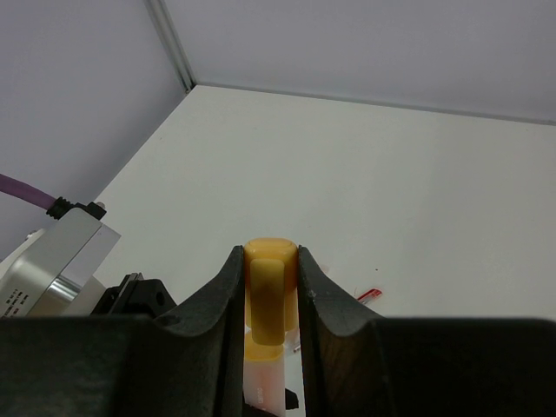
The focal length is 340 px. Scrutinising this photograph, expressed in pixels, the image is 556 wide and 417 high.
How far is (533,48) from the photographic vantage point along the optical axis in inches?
20.50

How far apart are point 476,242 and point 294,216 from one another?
10.37 inches

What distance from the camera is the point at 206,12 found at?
71.2cm

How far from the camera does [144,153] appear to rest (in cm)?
71.7

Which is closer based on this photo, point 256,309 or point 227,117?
point 256,309

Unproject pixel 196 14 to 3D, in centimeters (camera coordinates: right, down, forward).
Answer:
(-17.1, -41.9, 72.3)

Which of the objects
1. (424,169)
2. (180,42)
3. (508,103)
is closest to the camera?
(424,169)

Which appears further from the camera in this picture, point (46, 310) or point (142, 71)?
point (142, 71)

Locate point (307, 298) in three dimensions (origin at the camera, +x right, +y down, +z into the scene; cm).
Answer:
(0.9, 2.6, 9.8)

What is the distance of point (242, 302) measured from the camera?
114mm

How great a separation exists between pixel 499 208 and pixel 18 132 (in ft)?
2.540

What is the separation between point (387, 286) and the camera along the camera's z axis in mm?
454

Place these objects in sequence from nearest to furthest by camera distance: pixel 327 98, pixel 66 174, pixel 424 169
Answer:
pixel 424 169
pixel 66 174
pixel 327 98

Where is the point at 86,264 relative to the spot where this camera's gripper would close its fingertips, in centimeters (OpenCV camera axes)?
(-7.3, 0.1, -1.6)

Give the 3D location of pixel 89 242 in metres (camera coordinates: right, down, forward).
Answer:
(-0.077, 0.014, 0.139)

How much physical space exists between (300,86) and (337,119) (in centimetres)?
14.0

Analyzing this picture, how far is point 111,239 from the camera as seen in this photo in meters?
0.147

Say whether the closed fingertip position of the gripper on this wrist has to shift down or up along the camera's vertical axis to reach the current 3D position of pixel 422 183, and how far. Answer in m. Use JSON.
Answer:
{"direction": "up", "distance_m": 0.062}

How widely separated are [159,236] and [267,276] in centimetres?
48.3

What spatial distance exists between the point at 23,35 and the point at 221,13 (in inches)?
13.96

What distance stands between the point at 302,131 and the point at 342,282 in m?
0.329

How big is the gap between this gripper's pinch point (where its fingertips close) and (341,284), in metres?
0.341

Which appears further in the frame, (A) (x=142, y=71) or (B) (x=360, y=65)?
(A) (x=142, y=71)

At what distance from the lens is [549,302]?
1.333ft

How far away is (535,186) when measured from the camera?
19.96 inches

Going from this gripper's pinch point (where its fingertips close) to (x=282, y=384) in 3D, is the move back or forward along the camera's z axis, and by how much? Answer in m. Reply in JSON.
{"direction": "forward", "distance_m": 0.044}

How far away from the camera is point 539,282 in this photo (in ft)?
1.385
